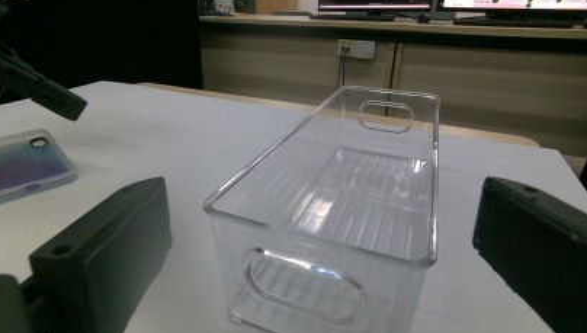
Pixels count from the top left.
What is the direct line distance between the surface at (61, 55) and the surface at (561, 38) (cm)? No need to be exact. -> Somewhere around 144 centimeters.
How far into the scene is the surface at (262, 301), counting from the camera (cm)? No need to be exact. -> I'd say 16 centimeters.
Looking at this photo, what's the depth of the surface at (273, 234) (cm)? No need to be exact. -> Close to 13 centimeters.
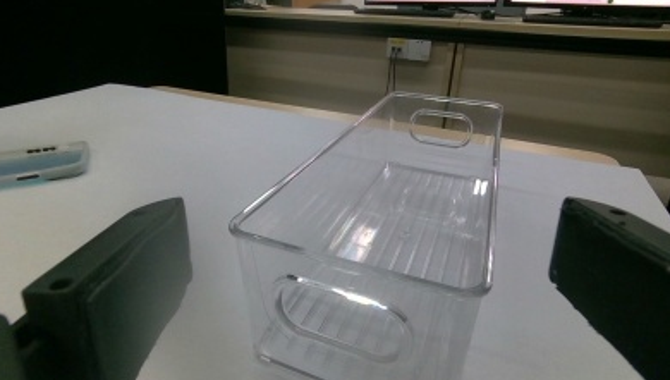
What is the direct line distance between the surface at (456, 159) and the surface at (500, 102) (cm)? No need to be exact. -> Somewhere around 124 centimeters.
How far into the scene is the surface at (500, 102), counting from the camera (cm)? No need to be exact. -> I'd say 143 centimeters.
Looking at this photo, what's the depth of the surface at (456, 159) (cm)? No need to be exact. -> Close to 35 centimeters.
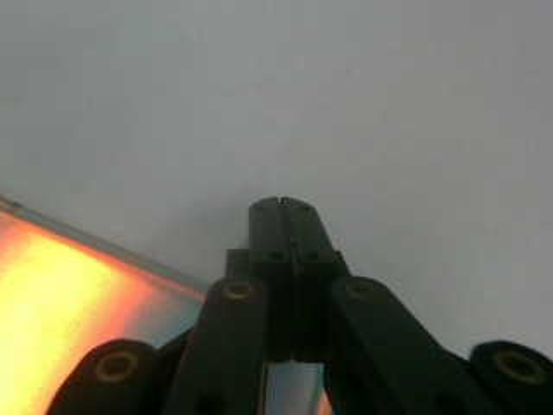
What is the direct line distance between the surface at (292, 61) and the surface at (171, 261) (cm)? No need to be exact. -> Somewhere around 9 centimeters.
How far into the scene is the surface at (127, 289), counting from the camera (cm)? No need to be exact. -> I'd say 10 centimeters.
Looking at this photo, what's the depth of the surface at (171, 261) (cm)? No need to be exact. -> Close to 10 centimeters.
